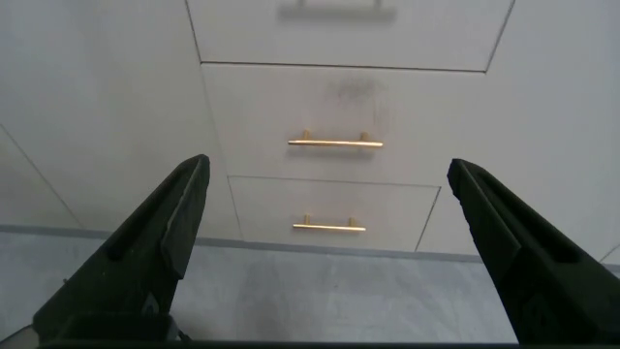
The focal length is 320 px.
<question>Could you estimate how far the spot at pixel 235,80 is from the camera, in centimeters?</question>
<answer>45.8 cm.</answer>
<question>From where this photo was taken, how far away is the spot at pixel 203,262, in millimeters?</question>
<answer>784 mm.</answer>
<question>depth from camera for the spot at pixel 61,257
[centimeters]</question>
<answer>79.6 cm.</answer>
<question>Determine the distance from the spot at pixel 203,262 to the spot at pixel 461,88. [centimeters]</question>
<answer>67.5 cm.</answer>
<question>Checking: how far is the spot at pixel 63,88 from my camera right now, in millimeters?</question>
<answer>487 mm.</answer>
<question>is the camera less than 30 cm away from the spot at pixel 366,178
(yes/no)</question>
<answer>No.</answer>
